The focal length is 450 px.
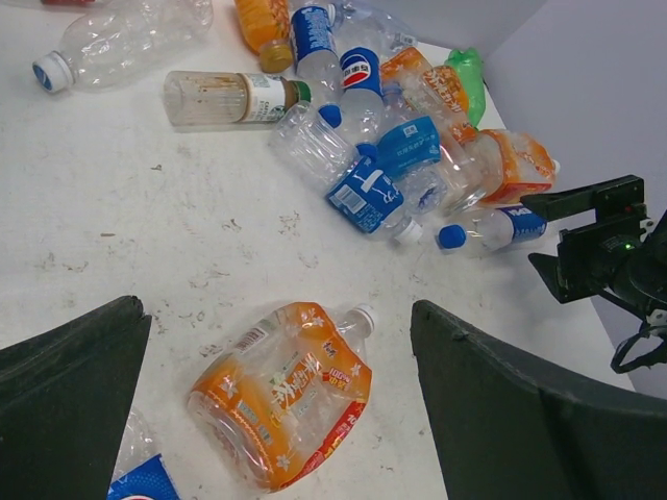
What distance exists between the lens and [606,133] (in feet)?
2.558

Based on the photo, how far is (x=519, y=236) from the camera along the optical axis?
0.642 meters

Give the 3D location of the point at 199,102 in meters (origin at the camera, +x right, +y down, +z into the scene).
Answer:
(-0.140, -0.154, 0.461)

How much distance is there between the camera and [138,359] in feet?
0.449

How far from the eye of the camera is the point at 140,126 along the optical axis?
1.488ft

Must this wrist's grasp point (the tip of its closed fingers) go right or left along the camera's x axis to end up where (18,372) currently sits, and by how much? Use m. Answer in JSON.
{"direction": "left", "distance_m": 0.039}

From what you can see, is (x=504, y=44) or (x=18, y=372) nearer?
(x=18, y=372)

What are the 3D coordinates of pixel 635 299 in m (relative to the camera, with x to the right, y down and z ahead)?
(0.290, 0.048, 0.461)

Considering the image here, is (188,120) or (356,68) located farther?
(356,68)

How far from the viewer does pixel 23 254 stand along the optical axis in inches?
13.64

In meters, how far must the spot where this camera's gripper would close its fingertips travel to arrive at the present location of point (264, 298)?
0.307

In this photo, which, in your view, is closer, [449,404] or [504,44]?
[449,404]

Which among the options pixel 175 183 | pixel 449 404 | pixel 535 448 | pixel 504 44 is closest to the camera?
pixel 535 448

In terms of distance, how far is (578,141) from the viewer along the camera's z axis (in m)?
0.812

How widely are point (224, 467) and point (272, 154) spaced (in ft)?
1.113

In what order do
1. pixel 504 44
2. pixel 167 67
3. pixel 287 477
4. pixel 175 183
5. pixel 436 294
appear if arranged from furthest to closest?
pixel 504 44 → pixel 436 294 → pixel 167 67 → pixel 175 183 → pixel 287 477

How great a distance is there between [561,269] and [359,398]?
1.001 feet

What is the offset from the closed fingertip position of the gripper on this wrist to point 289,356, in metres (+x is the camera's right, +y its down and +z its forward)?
(-0.019, 0.072, 0.234)

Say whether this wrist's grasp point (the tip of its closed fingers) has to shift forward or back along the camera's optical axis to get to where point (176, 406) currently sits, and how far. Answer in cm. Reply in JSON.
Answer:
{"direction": "forward", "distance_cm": 21.6}

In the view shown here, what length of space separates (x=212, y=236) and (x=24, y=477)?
1.242 ft

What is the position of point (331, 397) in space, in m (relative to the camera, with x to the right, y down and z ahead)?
(-0.002, 0.128, 0.392)

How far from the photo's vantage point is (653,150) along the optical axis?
72.9cm

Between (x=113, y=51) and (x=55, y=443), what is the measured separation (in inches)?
18.15

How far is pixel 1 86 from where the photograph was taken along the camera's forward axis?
39.2 cm

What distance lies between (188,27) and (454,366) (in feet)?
1.810

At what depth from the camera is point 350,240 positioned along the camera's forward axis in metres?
0.541

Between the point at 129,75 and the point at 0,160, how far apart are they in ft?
0.545
